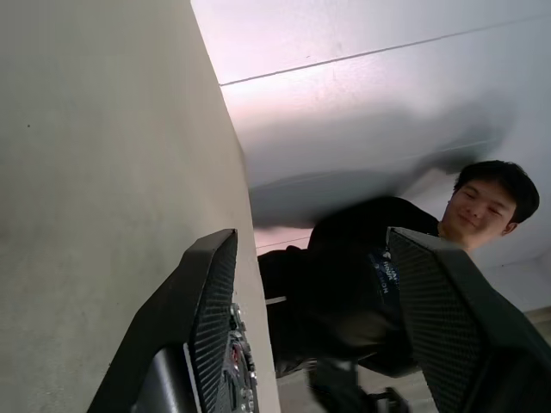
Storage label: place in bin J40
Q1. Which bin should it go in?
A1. Bin J40

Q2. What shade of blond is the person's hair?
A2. Black

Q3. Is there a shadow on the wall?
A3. Yes

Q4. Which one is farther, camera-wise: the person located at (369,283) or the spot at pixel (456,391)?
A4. That's the person located at (369,283).

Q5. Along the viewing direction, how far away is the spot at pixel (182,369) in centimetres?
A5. I'd say 6.1 cm.

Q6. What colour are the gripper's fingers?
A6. Black

